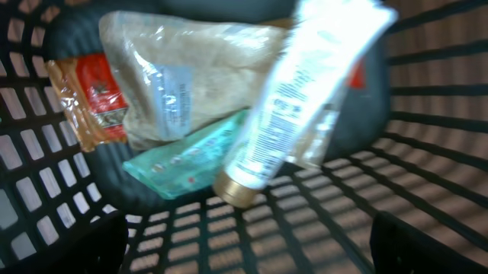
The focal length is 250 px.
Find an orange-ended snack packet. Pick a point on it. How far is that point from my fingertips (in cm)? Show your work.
Where the fingertips would meet: pixel (243, 225), depth ~ 9.5 cm
Orange-ended snack packet: pixel (94, 105), depth ~ 25.3 cm
Forward = object depth - fingertip depth = 25.3 - 9.5 = 15.8 cm
Right of the fingertips ~ -15.5 cm
Down from the fingertips ~ -6.7 cm
Straight-line distance = sqrt(forward**2 + right**2 + down**2) = sqrt(15.8**2 + (-15.5)**2 + (-6.7)**2) = 23.1 cm
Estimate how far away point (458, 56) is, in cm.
21.0
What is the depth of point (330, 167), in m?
0.29
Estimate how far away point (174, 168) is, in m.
0.26
